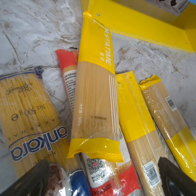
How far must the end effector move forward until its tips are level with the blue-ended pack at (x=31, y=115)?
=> about 7.5 centimeters
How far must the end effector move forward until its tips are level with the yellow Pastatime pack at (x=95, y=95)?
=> about 11.0 centimeters
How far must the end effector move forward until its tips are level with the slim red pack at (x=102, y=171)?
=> about 5.2 centimeters
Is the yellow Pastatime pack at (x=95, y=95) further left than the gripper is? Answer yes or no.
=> yes
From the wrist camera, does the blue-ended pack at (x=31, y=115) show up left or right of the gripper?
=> left
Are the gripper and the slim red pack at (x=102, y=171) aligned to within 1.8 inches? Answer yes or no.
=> no
